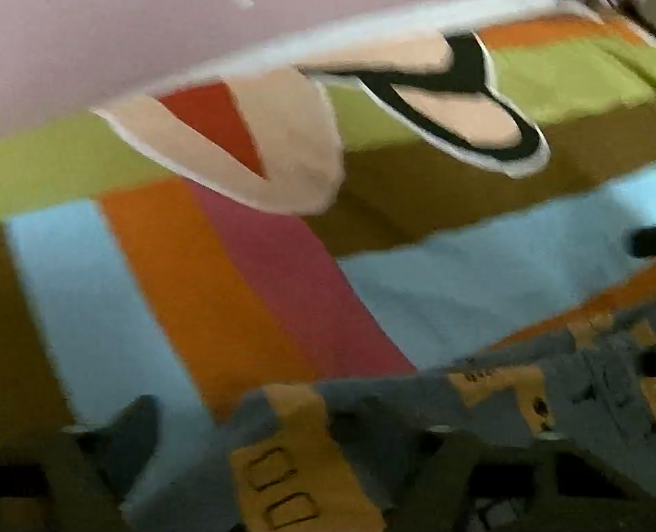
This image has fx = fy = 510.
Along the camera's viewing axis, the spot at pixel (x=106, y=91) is 12 inches out.
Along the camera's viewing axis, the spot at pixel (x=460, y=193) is 11 inches out.
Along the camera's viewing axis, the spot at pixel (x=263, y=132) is 10 inches out.
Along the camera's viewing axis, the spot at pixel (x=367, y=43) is 13 inches out.
